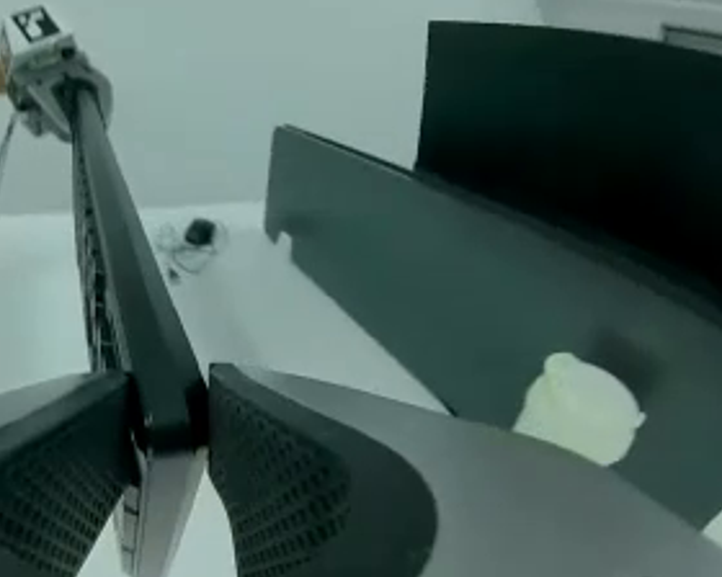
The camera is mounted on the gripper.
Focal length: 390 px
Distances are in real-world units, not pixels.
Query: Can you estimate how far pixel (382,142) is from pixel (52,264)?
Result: 1876 mm
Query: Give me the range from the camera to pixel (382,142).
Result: 2127 mm
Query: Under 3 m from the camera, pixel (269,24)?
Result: yes
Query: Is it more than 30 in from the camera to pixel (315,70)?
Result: yes
